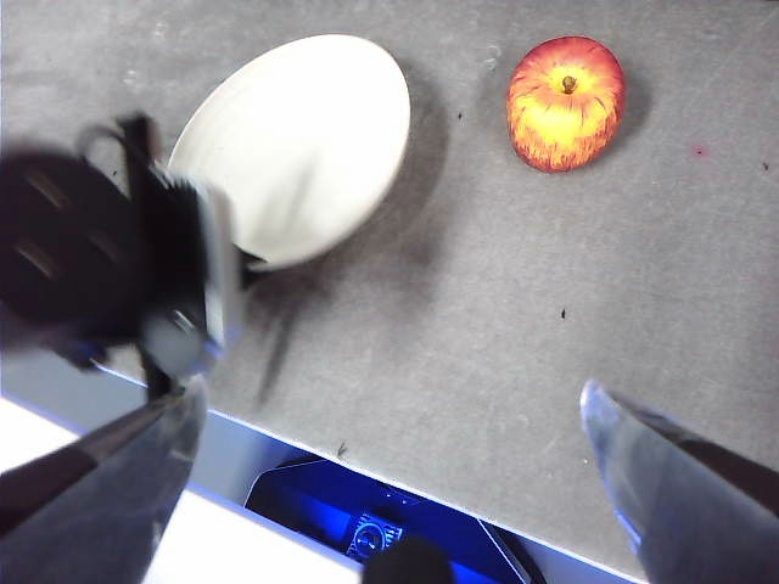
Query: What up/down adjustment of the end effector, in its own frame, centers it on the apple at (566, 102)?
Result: 2.3 in up.
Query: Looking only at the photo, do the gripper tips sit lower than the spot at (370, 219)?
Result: Yes.
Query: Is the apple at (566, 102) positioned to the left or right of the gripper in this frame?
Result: Right.
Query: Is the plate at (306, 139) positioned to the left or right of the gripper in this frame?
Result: Left.
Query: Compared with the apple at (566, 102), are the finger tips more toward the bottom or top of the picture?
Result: Bottom.
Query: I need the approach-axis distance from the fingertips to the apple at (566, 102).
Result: 8.2 in.
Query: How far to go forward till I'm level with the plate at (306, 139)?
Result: 12.9 in.
